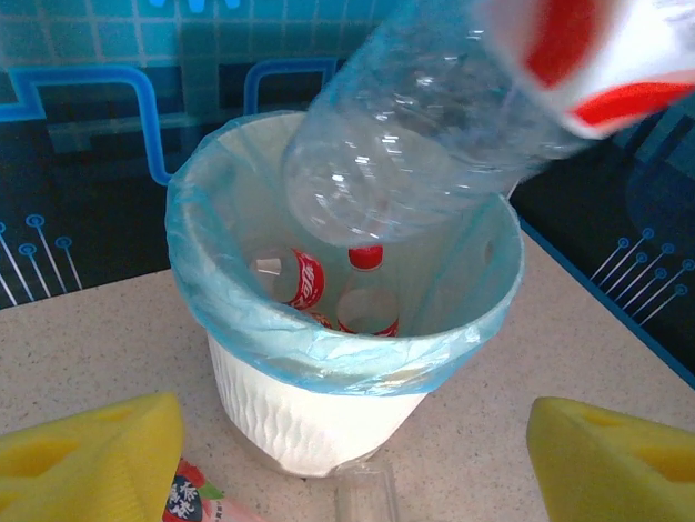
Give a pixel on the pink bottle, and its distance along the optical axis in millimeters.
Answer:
(192, 499), 378 millimeters

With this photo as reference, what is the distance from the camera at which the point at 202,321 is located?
28.9cm

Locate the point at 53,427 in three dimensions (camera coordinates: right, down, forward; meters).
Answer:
(-0.051, 0.029, 0.074)

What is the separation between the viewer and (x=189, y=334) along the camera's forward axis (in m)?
0.56

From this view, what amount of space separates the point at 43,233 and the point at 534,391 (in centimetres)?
65.9

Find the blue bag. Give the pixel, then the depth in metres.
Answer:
(213, 273), 0.256 metres

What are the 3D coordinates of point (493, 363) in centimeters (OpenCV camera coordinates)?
(21.0, 14.8, 61.9)

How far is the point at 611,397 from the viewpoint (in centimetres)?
61.6

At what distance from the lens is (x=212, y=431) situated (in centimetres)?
48.2

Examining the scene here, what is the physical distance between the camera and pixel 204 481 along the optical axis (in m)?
0.40

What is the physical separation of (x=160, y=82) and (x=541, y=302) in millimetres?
643

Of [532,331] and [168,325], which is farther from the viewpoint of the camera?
[532,331]

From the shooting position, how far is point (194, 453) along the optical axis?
1.520 ft

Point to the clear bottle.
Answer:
[381,161]

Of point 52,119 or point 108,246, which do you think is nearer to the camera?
point 52,119

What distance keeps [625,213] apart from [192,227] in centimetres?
72.1

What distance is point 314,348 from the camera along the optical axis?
24.6 centimetres

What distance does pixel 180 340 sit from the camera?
55.2cm

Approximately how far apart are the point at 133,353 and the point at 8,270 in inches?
6.87
